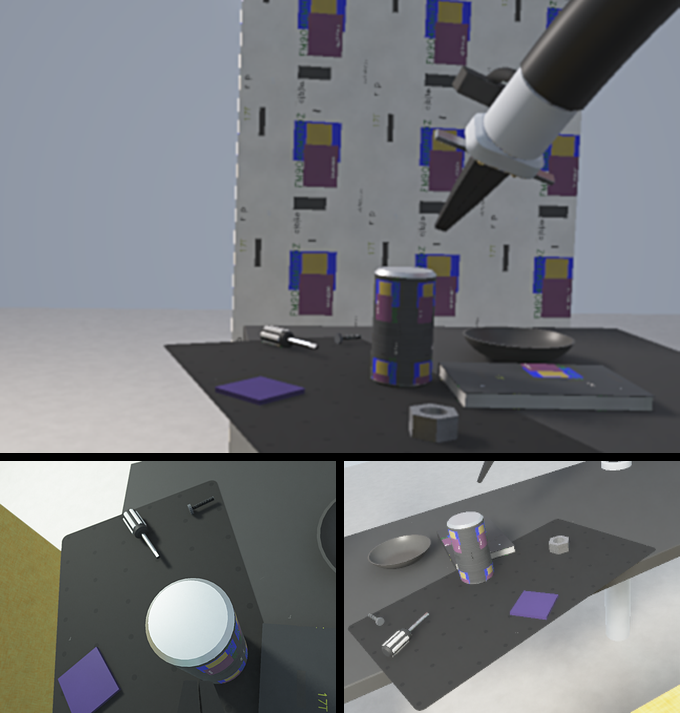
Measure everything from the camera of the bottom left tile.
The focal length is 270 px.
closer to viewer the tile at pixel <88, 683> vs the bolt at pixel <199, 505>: The tile
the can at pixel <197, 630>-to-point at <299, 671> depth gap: 6.3 cm
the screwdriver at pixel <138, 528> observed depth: 37.8 cm
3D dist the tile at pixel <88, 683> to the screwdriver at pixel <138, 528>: 21.2 cm
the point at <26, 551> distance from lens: 68.7 cm
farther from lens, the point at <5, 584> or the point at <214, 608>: The point at <5, 584>
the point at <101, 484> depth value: 155.9 cm
